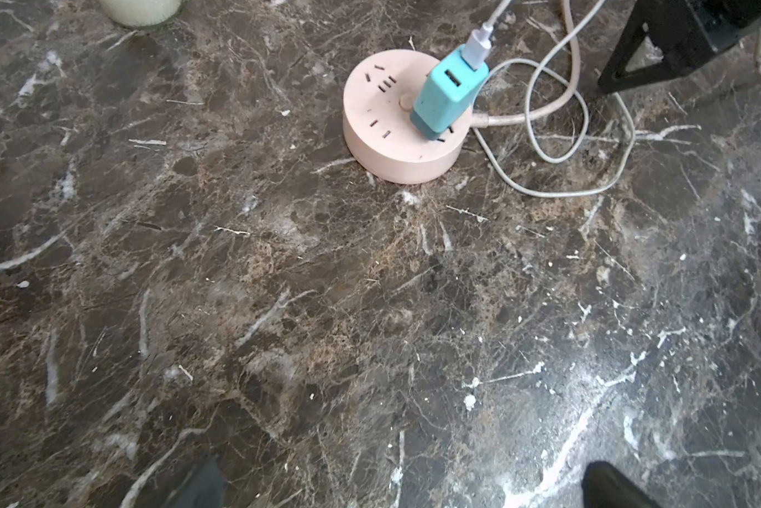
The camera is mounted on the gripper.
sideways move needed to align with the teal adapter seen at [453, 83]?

3.4 cm right.

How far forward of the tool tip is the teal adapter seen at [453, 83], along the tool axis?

19.5 cm.

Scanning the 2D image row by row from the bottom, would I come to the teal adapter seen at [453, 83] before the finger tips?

No.

